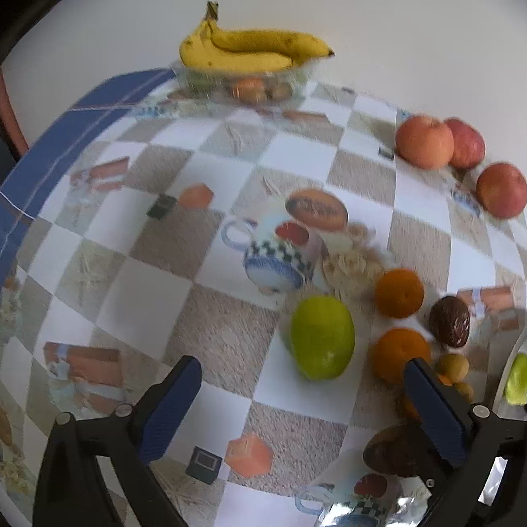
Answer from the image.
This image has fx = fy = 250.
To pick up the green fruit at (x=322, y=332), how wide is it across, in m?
0.036

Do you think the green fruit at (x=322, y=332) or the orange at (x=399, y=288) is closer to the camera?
green fruit

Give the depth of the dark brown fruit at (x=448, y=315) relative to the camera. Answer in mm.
160

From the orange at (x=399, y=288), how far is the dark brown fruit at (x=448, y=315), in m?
0.048

